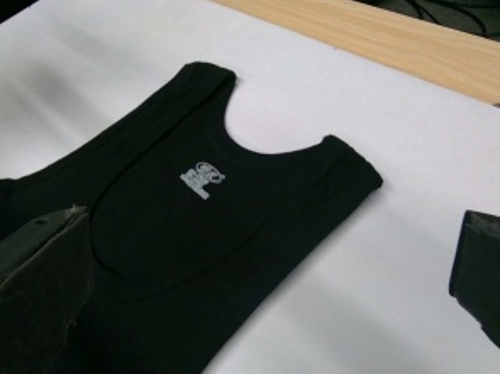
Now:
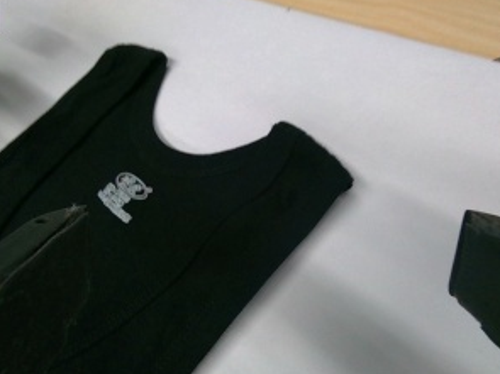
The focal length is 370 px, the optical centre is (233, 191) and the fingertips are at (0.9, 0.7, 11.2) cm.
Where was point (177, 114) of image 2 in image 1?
[244, 121]
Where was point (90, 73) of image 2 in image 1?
[171, 82]
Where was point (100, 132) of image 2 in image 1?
[181, 130]
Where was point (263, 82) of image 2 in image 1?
[315, 103]
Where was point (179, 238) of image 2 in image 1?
[248, 213]
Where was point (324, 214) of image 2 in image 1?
[359, 204]
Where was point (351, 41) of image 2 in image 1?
[385, 79]
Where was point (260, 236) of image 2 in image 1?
[310, 216]
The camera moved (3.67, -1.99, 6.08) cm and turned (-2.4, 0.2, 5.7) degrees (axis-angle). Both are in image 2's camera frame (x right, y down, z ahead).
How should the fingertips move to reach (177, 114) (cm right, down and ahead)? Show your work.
In image 1: (244, 121)
Lens distortion: small
Corrected for the turn = (244, 121) rotated by (2.4, -0.2, -5.7) degrees = (235, 104)
Shift in x = 235 - 177 = 58 px
Pixels from centre = 235 - 233 = 2 px
Depth = (focal length · move right - pixels from centre · move ahead) / shift = (370 · 3.67 - 2 · 6.08) / 58 = (1357.9 - 12.16) / 58 = 1345.74 / 58 = 23.2 cm
Right of the camera = (x - centre x) · depth / focal length = (177 - 233) · 23.2 / 370 = -3.5 cm
Down from the camera = (y - centre y) · depth / focal length = (114 - 191) · 23.2 / 370 = -4.8 cm
From the fingertips = (right, down, depth) - fingertips = (-3.5, -4.8, 23.2) - (0.9, 0.7, 11.2) = (-4.4, -5.5, 12.0) cm
Is that point where the fingertips would close? no
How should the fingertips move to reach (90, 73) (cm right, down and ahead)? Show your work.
In image 1: (171, 82)
Lens distortion: small
Corrected for the turn = (171, 82) rotated by (2.4, -0.2, -5.7) degrees = (157, 72)
Shift in x = 157 - 90 = 67 px
Pixels from centre = 157 - 233 = -76 px
Depth = (focal length · move right - pixels from centre · move ahead) / shift = (370 · 3.67 - (-76) · 6.08) / 67 = (1357.9 - (-462.08)) / 67 = 1819.98 / 67 = 27.2 cm
Right of the camera = (x - centre x) · depth / focal length = (90 - 233) · 27.2 / 370 = -10.5 cm
Down from the camera = (y - centre y) · depth / focal length = (73 - 191) · 27.2 / 370 = -8.7 cm
From the fingertips = (right, down, depth) - fingertips = (-10.5, -8.7, 27.2) - (0.9, 0.7, 11.2) = (-11.4, -9.4, 16.0) cm
Is that point where the fingertips would close? no
